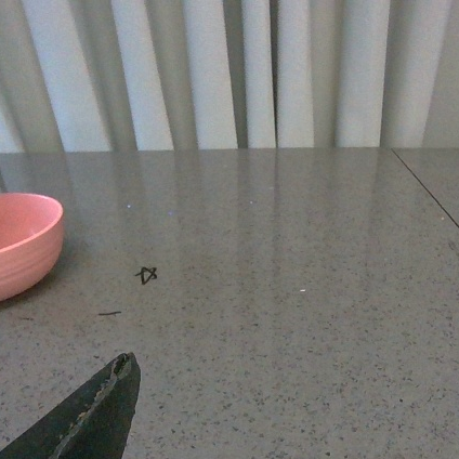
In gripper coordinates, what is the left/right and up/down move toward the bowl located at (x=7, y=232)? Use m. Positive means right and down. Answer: (-0.252, 0.105)
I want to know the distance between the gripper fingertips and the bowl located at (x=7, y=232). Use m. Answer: 0.396
